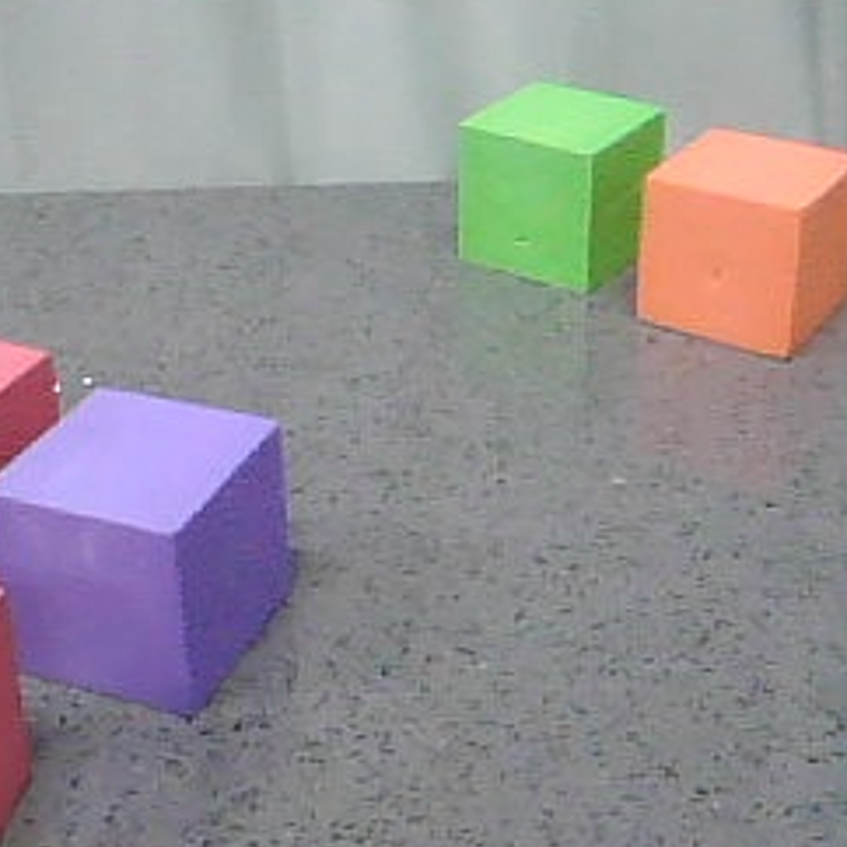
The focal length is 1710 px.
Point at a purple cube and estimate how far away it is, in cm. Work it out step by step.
Location: (138, 523)
Edges: (108, 692), (163, 399)
Size in the image = √((163 - 108)² + (692 - 399)²) = 298 px
Actual size ≈ 8.2 cm
Depth = focal length × actual size / size in the image = 1710 × 8.2 / 298 = 47.1 cm
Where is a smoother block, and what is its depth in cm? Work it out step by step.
Location: (754, 218)
Edges: (727, 339), (767, 137)
Size in the image = √((767 - 727)² + (339 - 137)²) = 206 px
Actual size ≈ 7.9 cm
Depth = focal length × actual size / size in the image = 1710 × 7.9 / 206 = 65.6 cm
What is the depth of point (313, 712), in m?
0.464
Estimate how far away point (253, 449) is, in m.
0.468
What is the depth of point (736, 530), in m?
0.536
